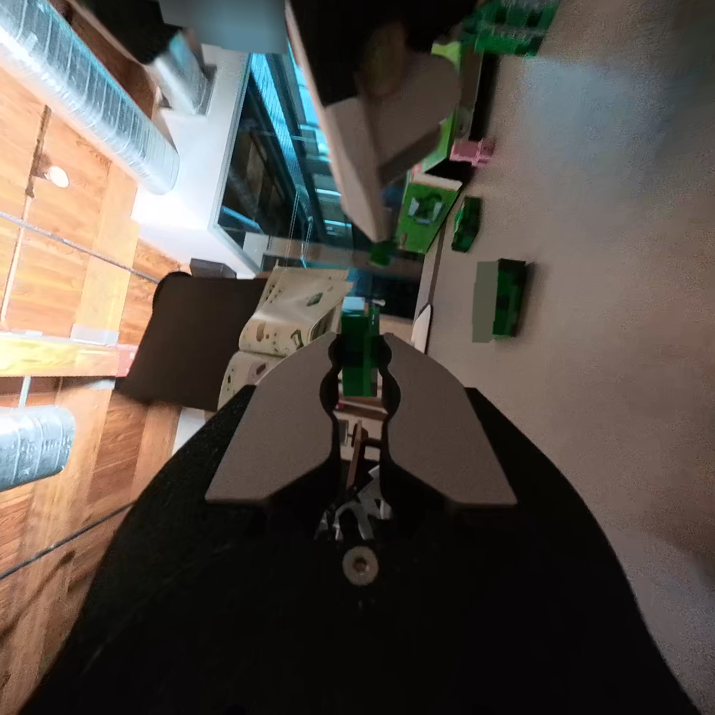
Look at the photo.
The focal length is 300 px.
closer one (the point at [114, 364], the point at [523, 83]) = the point at [523, 83]
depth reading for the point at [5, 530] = 2.47 meters
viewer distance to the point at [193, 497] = 0.06 meters
